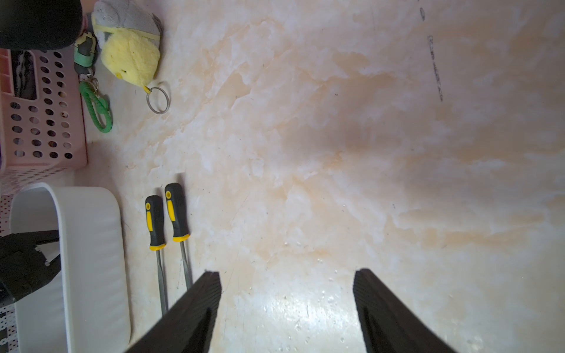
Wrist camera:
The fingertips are 0.08 meters off the table.
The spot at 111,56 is 0.05 meters above the table.
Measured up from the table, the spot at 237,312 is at 0.00 meters.
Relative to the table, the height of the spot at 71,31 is 0.06 meters.
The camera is 0.17 meters above the table.
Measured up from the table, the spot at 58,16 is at 0.07 meters.
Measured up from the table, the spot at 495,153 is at 0.00 meters.
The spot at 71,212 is 0.06 meters above the table.
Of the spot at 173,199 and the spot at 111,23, the spot at 111,23 is higher.
